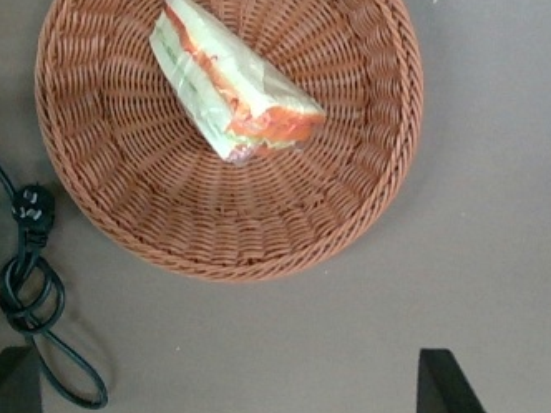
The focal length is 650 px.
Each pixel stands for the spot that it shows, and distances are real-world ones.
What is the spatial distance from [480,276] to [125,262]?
31.5 cm

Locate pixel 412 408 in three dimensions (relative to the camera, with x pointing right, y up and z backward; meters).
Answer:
(0.128, -0.188, -0.616)

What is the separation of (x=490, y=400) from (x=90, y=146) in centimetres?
42.5

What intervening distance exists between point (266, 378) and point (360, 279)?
0.441 ft

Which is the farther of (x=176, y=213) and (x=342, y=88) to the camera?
(x=176, y=213)

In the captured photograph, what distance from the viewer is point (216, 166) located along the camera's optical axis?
1.762 feet

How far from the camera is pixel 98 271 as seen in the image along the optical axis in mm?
592

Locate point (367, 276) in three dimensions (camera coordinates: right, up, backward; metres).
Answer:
(0.081, -0.061, -0.575)

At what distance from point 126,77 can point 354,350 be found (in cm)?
31.6

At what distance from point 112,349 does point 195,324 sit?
0.279 ft

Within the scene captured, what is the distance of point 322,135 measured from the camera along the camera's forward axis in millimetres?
521

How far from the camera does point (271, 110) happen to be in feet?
1.332

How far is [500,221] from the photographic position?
549 mm

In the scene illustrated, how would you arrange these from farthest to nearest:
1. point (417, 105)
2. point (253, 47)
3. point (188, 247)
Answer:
point (188, 247), point (253, 47), point (417, 105)

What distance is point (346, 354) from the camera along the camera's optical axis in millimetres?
602

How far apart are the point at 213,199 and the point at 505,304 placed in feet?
0.895

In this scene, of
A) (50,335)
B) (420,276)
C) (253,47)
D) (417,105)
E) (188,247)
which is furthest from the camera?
(50,335)

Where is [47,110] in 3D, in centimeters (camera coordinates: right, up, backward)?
(-17.5, 7.4, -49.1)

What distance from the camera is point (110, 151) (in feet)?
1.754

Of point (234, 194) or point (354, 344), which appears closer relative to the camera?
point (234, 194)

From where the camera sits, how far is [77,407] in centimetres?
64.4

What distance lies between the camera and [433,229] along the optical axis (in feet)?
1.823
